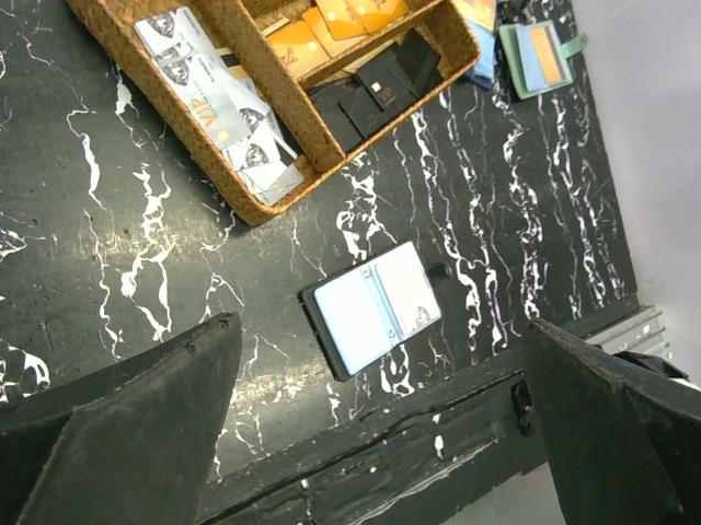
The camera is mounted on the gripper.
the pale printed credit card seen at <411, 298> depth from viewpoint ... 0.535 m
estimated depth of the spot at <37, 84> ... 0.398 m
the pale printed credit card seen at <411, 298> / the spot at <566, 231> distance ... 0.318 m
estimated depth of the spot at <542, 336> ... 0.125 m
